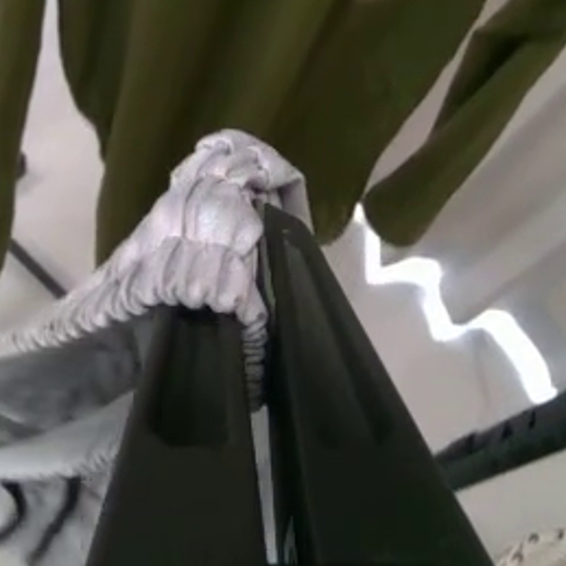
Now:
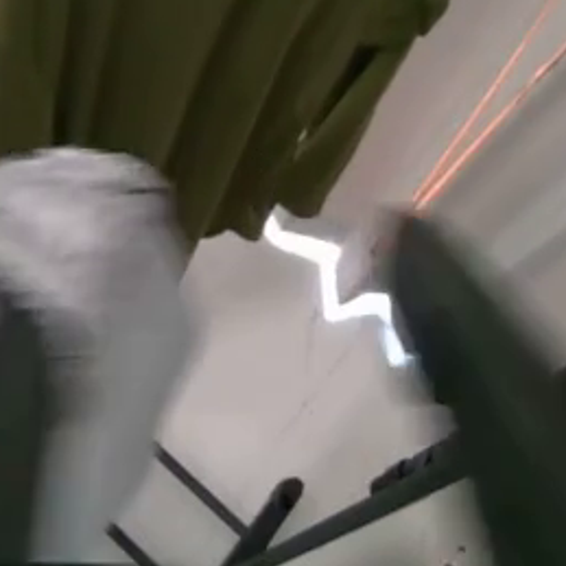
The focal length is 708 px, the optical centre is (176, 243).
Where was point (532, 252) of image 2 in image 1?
out of view
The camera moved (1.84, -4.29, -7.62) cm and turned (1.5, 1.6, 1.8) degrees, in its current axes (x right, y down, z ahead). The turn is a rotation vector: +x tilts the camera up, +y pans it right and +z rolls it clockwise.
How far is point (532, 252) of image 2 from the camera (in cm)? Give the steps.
Same point in image 1: out of view, so can't triangulate
Depth ≈ 117.7 cm
